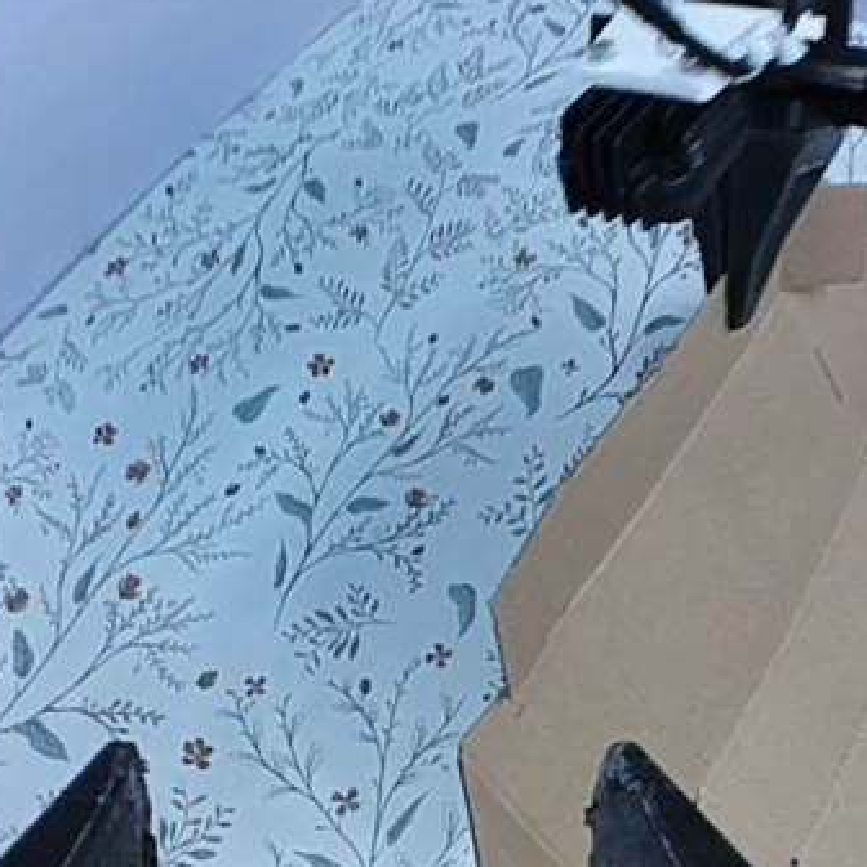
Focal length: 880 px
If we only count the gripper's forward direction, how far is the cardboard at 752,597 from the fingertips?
155 millimetres
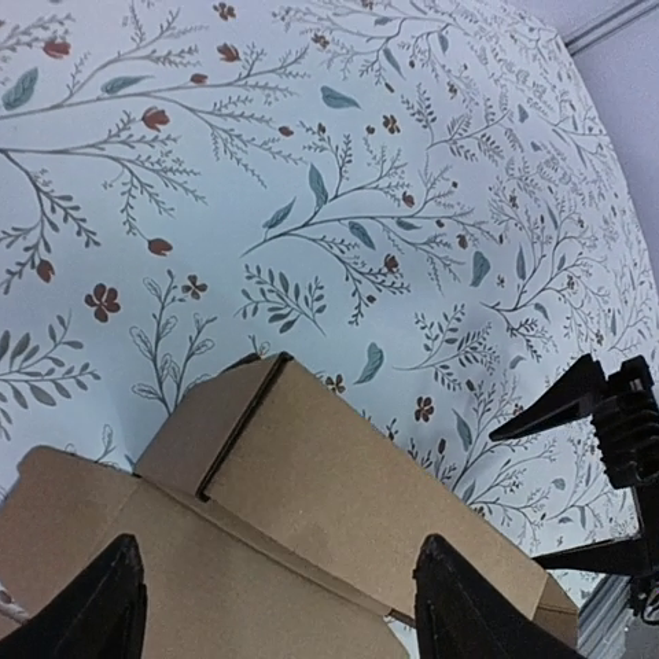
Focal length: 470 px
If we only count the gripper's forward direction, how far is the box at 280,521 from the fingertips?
29 millimetres
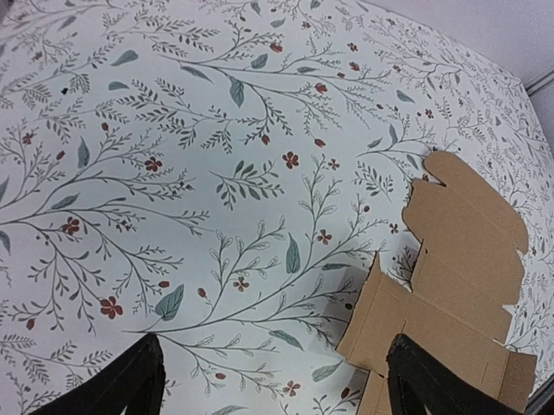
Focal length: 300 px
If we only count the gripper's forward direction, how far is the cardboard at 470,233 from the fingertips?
219 millimetres
